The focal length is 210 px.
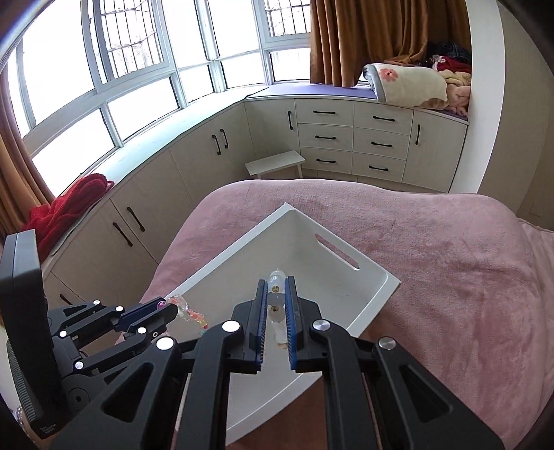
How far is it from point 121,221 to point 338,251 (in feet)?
2.54

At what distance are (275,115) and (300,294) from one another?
1.24 m

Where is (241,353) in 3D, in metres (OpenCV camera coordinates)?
(-0.012, 0.041, 0.062)

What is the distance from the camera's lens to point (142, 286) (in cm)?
78.8

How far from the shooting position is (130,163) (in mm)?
720

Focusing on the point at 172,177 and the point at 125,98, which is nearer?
the point at 172,177

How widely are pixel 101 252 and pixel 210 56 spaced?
1.98 meters

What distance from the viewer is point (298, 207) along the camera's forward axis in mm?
410

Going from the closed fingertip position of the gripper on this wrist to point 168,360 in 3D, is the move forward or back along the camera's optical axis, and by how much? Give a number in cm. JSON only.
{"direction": "back", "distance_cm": 7.8}

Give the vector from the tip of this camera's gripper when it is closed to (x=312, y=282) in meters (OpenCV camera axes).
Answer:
(0.055, 0.045, 0.194)

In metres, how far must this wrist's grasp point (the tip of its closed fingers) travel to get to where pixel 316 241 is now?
0.18

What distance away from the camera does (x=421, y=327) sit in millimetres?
233

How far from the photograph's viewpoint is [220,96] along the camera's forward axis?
1.52 metres

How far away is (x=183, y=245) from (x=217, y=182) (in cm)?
84.0

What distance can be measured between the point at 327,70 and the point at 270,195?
4.594 feet

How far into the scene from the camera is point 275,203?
42.7 centimetres

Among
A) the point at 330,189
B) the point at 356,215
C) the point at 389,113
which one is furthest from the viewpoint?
the point at 389,113

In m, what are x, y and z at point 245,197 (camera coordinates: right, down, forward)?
(-0.069, -0.071, 0.458)

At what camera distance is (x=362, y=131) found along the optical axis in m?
1.10

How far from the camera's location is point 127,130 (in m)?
1.09

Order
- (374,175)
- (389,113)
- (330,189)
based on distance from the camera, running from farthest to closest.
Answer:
(374,175) → (389,113) → (330,189)

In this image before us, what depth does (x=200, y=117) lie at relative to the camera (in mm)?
1022

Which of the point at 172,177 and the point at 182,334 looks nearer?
the point at 182,334

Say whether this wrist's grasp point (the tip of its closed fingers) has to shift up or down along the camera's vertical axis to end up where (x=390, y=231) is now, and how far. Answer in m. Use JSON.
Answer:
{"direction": "up", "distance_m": 0.035}

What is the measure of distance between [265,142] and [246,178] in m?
0.29

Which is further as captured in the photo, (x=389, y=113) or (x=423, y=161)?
(x=423, y=161)

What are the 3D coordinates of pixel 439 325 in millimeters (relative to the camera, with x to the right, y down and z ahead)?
(242, 141, 223)
